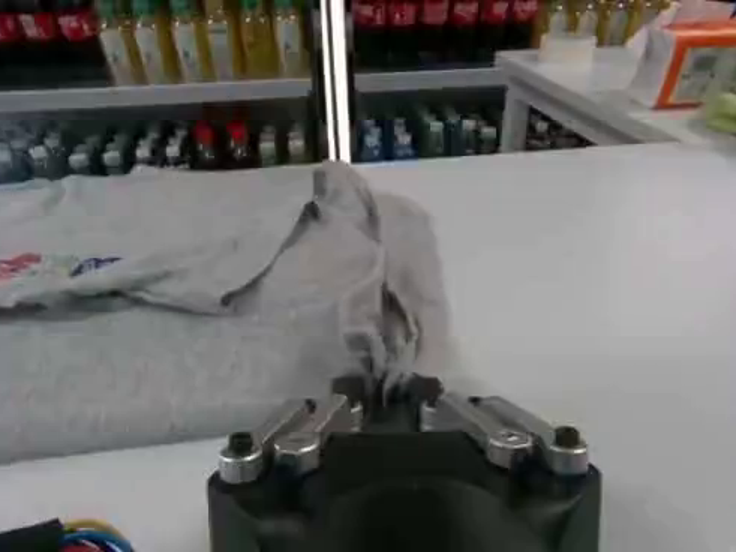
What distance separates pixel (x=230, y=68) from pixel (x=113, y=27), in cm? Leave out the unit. 23.5
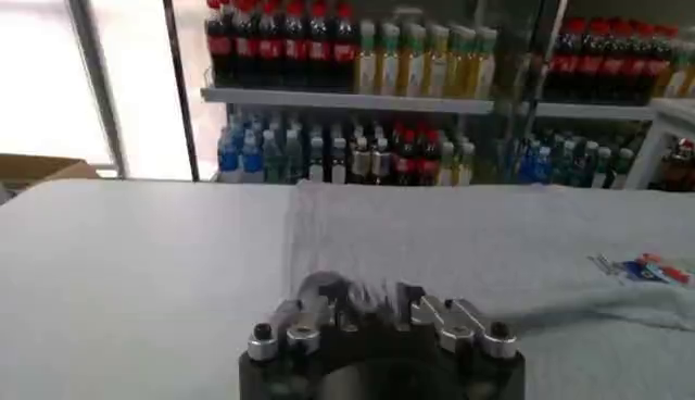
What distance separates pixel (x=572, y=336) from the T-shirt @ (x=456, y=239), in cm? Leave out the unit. 11.4
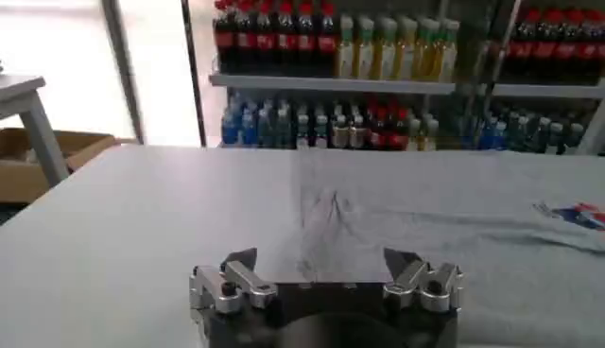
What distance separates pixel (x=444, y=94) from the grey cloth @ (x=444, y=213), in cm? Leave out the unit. 96.5
